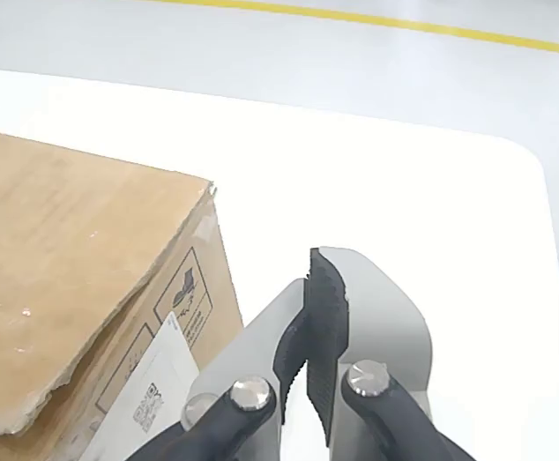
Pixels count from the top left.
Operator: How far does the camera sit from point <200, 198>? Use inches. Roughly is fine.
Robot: 7 inches
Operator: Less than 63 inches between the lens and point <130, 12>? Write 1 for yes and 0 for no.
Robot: 0
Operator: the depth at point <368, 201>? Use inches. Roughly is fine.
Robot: 16 inches
